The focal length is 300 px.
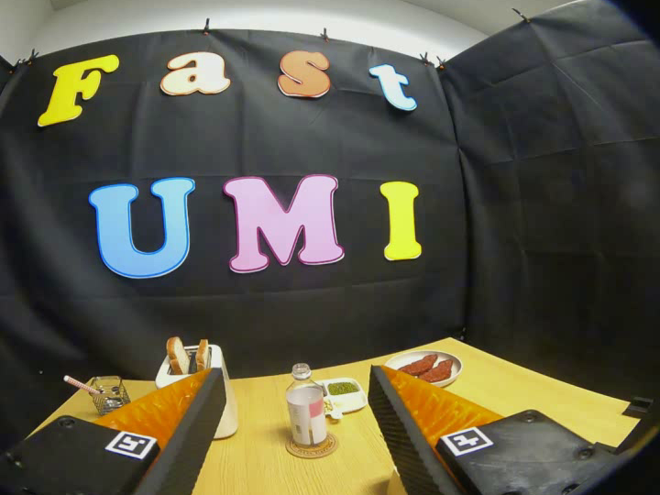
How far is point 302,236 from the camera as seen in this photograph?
0.889 metres

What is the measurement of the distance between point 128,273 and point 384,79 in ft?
4.180

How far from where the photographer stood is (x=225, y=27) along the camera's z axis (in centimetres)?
83.1

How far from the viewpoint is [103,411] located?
15.45 inches

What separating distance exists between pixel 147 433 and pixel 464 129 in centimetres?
150.8

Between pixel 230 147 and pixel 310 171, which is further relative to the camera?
pixel 310 171

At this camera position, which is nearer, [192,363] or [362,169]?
[192,363]

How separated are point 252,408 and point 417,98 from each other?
1432 mm

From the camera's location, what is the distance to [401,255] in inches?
41.12

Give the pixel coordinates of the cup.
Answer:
(396,489)

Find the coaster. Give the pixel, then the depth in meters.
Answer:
[312,452], 0.393 meters

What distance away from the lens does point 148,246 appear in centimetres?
70.6

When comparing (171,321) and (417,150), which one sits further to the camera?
(417,150)

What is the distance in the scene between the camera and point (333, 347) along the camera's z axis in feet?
3.002

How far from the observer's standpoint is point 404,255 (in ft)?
3.450

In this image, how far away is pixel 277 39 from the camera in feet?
2.961

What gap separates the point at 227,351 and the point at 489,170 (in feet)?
4.140

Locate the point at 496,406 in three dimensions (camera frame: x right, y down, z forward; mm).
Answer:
(353, 371, 464)

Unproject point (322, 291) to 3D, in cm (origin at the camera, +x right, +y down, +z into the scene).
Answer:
(-2.2, 15.6, 90.9)
